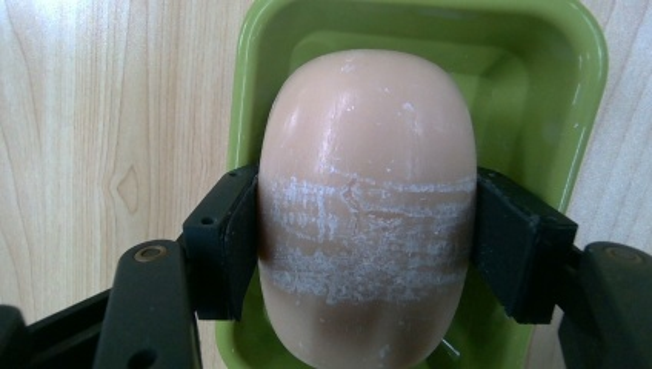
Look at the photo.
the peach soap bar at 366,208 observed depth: 7 centimetres
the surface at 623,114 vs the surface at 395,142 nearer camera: the surface at 395,142
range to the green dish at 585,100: 8 centimetres
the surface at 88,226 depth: 15 centimetres
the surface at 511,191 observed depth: 8 centimetres
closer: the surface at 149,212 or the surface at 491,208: the surface at 491,208
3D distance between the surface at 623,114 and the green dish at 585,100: 4 centimetres
